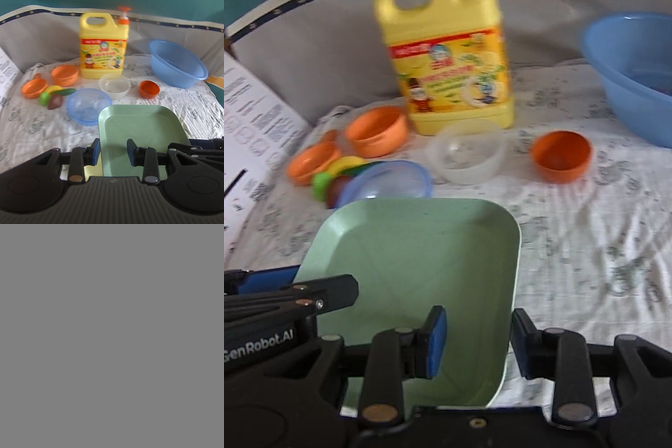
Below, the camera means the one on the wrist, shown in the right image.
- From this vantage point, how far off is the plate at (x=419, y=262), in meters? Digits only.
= 0.186
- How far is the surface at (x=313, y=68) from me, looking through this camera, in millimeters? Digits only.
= 602
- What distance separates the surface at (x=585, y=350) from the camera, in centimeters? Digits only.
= 7.8
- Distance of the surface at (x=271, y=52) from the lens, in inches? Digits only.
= 23.4
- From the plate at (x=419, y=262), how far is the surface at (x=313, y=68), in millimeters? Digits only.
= 603
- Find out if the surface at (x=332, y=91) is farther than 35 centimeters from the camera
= yes
